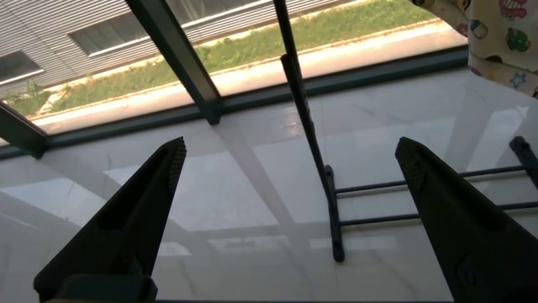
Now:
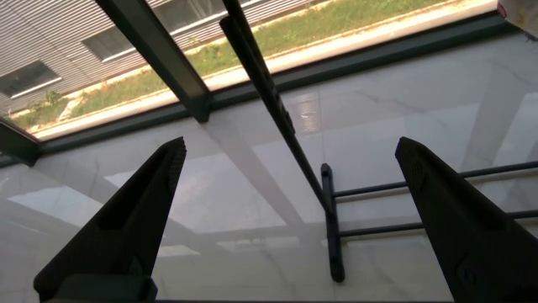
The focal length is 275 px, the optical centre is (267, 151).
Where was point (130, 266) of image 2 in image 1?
on the gripper
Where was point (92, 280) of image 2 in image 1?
on the gripper
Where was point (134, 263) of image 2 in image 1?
on the gripper
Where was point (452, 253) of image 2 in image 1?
on the gripper
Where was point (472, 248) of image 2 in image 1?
on the gripper
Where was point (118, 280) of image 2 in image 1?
on the gripper
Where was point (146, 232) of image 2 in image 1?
on the gripper
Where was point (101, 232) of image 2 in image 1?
on the gripper
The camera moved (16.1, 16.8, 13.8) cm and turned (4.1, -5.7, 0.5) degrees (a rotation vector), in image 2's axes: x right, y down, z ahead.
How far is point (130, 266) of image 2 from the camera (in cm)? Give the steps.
In image 1: it moves with the camera, so can't triangulate
Depth by eye ≈ 14.8 cm
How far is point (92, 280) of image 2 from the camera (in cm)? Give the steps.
In image 1: it moves with the camera, so can't triangulate
Depth by eye ≈ 11.7 cm
